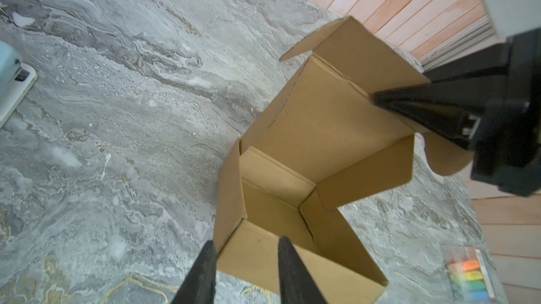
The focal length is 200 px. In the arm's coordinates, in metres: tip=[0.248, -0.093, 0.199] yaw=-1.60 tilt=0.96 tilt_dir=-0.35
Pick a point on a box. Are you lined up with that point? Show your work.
Box: at (324, 150)
Spot straight below the gripper: (186, 236)
Gap right in the image ~ 0.144 m
Gap up in the image ~ 0.091 m
Image right, in the arm's axes = (cos(yaw), sin(yaw)) = (cos(-1.60), sin(-1.60)) = (-0.029, -1.000)
Image up, in the arm's axes = (-sin(yaw), cos(yaw)) = (1.000, -0.029)
Move = gap right * image right + gap up * image up = 0.144 * (-0.029, -1.000) + 0.091 * (1.000, -0.029) = (0.087, -0.147) m
Goal = tip + move = (0.248, -0.093) + (0.087, -0.147) = (0.335, -0.240) m
Length of the move = sqrt(0.087**2 + (-0.147)**2) = 0.171 m
Lined up (within 0.02 m)? 0.171 >= 0.02, so no
